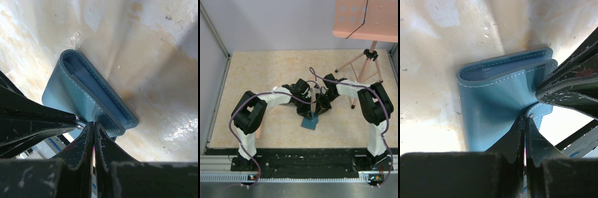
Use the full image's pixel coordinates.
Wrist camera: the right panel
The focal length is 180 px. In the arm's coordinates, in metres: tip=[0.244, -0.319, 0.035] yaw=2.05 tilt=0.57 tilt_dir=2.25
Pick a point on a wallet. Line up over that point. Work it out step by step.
Wallet: pixel (491, 99)
Where the gripper would land: (511, 106)
Error right in the picture ~ -0.022 m
Error up in the picture ~ 0.029 m
Picture right, in the arm's axes = (cos(yaw), sin(yaw)) = (cos(2.05), sin(2.05)) = (-0.461, 0.887)
Picture up, in the arm's axes = (-sin(yaw), cos(yaw)) = (-0.887, -0.461)
Move = error right * picture right + error up * picture up = -0.022 * (-0.461, 0.887) + 0.029 * (-0.887, -0.461) = (-0.016, -0.033) m
Target = tip + move = (0.244, -0.319) + (-0.016, -0.033) = (0.228, -0.352) m
Length of the move = sqrt((-0.016)**2 + (-0.033)**2) = 0.037 m
Lined up already (within 0.02 m)? 0.037 >= 0.02, so no
